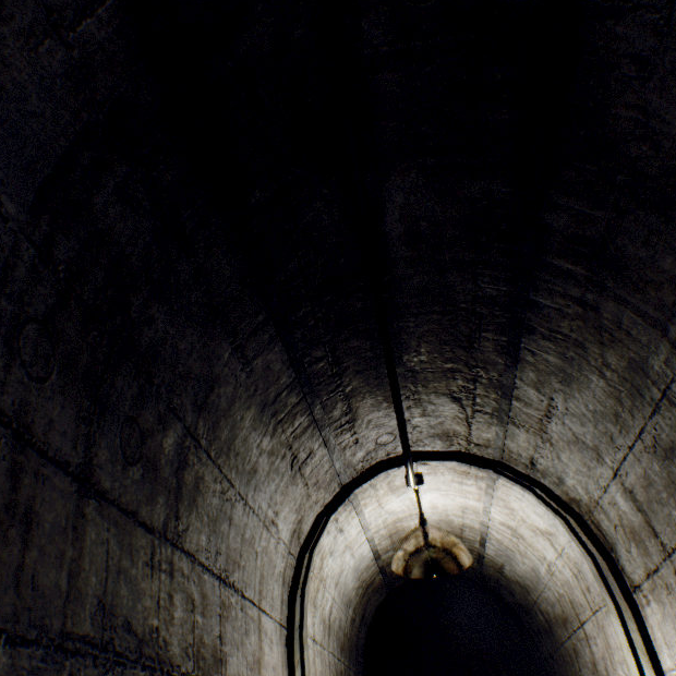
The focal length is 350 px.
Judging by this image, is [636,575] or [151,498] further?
[636,575]

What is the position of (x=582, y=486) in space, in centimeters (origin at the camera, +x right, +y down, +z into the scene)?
(114, 70, 164)

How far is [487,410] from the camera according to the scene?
1672 mm

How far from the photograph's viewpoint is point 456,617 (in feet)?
16.8

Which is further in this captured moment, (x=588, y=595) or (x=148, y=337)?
(x=588, y=595)

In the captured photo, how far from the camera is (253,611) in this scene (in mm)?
1502

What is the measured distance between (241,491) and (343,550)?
1428mm

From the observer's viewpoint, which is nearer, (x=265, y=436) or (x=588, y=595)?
(x=265, y=436)

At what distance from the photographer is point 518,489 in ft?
6.74

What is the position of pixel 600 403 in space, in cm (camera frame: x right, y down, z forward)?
(98, 25, 132)

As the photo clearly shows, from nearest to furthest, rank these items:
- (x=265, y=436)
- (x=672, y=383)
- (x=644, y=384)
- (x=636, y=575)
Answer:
(x=672, y=383), (x=644, y=384), (x=265, y=436), (x=636, y=575)

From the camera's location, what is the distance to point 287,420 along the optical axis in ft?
4.91

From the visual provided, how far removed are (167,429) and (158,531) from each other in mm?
295

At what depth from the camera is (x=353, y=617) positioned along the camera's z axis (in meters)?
3.00

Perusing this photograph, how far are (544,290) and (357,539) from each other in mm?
2156

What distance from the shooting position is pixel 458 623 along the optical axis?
5086 mm

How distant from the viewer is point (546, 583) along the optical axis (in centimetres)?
248

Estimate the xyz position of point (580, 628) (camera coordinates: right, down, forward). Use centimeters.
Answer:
(156, 188, 227)

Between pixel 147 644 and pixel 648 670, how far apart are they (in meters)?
2.13

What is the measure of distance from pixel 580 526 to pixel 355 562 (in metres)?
1.63

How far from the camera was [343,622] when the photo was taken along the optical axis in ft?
9.13

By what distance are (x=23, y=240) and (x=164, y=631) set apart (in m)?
1.08

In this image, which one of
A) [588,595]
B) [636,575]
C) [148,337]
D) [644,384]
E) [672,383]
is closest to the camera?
[148,337]
